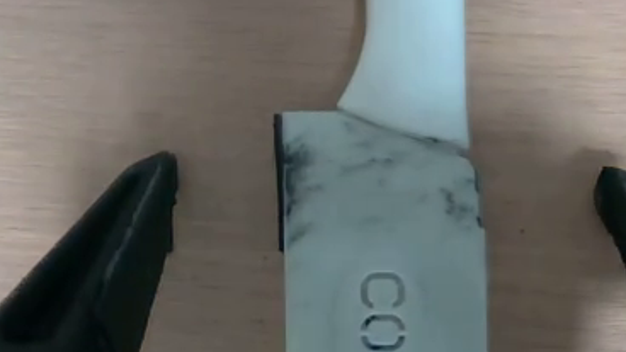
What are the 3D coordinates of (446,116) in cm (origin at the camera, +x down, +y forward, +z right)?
(-1.3, 11.9, 2.9)

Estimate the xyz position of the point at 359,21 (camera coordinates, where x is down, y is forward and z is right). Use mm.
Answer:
(-36, 129, 11)

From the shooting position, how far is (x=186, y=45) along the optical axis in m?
0.129

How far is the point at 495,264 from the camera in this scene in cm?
12.2

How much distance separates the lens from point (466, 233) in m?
0.113

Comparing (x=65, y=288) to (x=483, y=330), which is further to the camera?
(x=483, y=330)

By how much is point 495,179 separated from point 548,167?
1.3cm

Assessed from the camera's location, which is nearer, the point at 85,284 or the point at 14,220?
the point at 85,284

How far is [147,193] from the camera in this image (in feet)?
0.349

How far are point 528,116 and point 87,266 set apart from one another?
0.317ft

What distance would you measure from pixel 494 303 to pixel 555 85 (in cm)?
5.2

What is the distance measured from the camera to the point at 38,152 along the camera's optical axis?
0.126 metres

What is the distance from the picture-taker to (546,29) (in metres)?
0.129

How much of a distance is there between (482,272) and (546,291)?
0.020 metres

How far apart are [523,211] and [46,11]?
11.7 centimetres

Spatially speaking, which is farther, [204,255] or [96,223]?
[204,255]

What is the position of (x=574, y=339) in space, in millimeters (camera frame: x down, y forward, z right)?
(36, 119, 58)

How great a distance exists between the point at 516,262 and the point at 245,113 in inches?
2.73

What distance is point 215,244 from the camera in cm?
12.3

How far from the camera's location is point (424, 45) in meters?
0.120

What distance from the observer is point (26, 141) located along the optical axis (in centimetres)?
12.6
